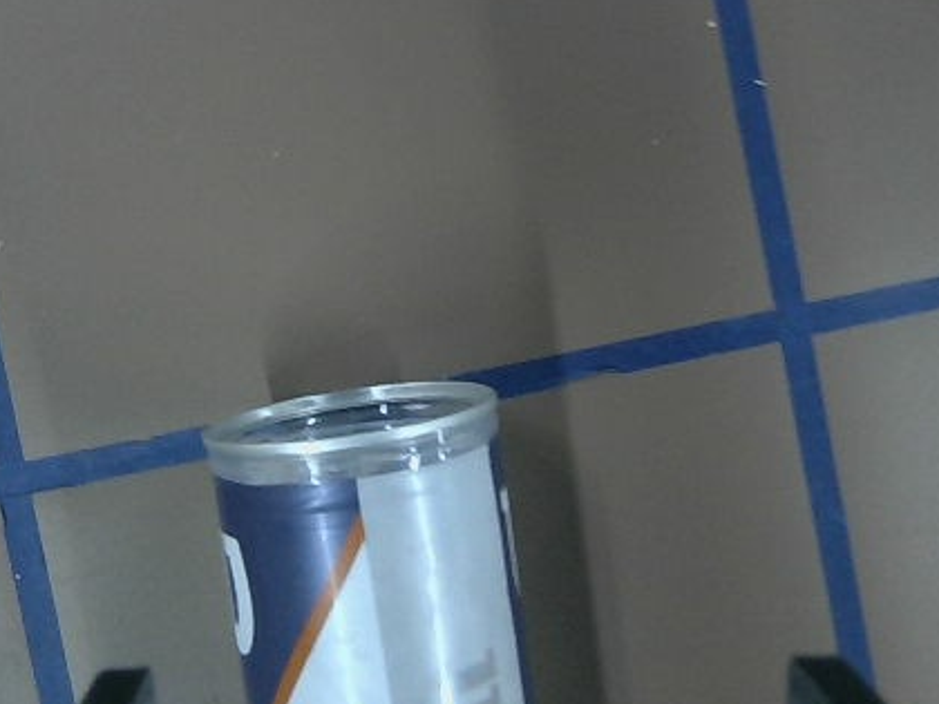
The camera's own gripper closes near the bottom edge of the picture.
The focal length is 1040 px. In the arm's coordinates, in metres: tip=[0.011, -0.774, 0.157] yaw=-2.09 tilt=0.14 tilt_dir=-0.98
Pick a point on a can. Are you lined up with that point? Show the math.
Can: at (370, 553)
Spot straight below the gripper: (420, 570)
Gap right in the picture ≈ -0.011 m
Gap up in the picture ≈ 0.005 m
Picture right, in the arm's axes = (cos(yaw), sin(yaw)) = (cos(-2.09), sin(-2.09)) = (-0.496, -0.868)
Picture up, in the arm's axes = (-sin(yaw), cos(yaw)) = (0.868, -0.496)
Move = gap right * picture right + gap up * picture up = -0.011 * (-0.496, -0.868) + 0.005 * (0.868, -0.496) = (0.010, 0.007) m
New position = tip + move = (0.011, -0.774) + (0.010, 0.007) = (0.021, -0.767) m
Distance to move = sqrt(0.010^2 + 0.007^2) = 0.012 m
Lined up (within 0.02 m)? 0.012 < 0.02, so yes
